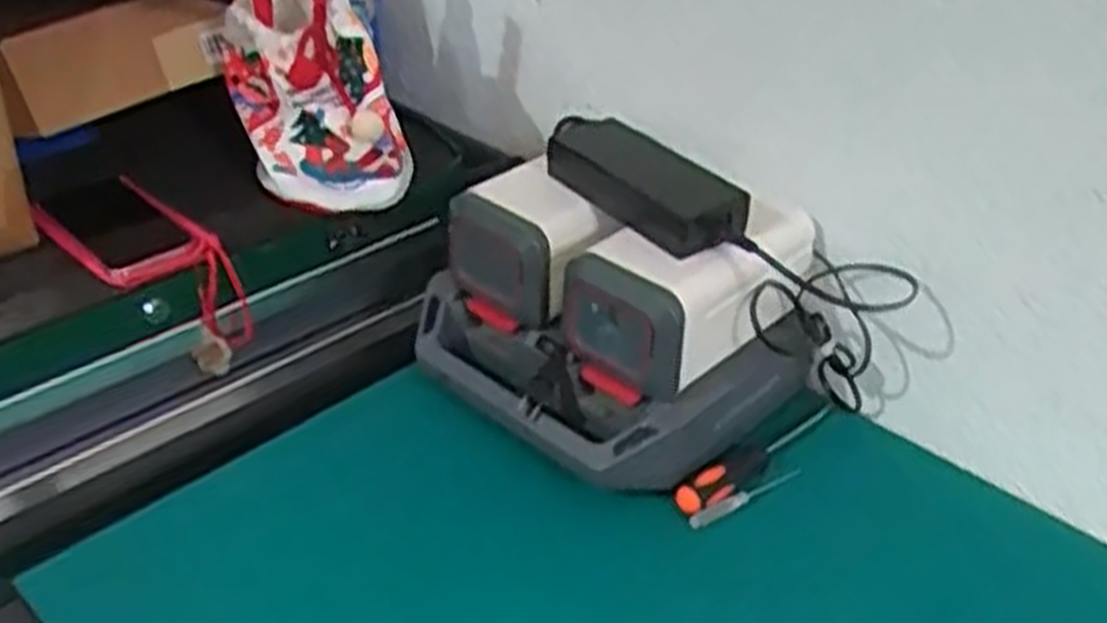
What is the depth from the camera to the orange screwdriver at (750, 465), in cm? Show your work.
Edge pixels: (673, 503), (830, 410)
True size across the view: about 14.2 cm
Size in the image = sqrt((830 - 673)^2 + (503 - 410)^2) = 182 px
Focal length: about 1090 px
Distance from the camera = focal length * true size / size in the image = 1090 * 14.2 / 182 = 85.0 cm
